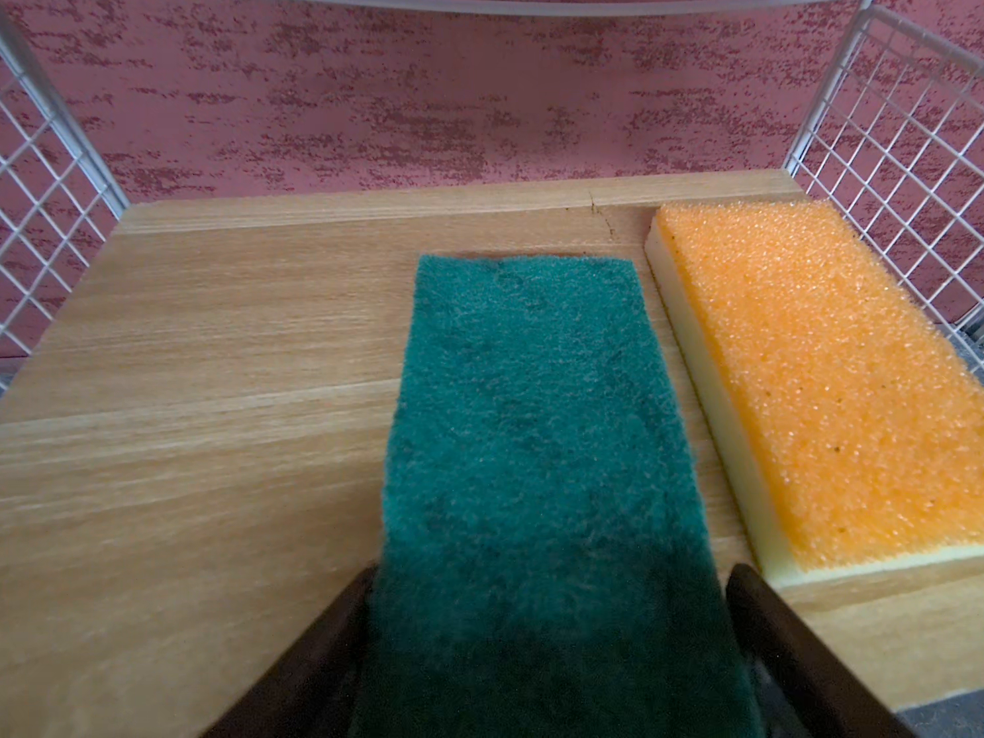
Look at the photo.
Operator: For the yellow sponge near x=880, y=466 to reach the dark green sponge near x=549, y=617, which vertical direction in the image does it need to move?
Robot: down
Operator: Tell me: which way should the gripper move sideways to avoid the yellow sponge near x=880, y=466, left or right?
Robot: left
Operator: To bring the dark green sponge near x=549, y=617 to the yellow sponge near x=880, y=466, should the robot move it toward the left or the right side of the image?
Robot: right
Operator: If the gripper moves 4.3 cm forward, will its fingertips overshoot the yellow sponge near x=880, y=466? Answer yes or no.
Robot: yes
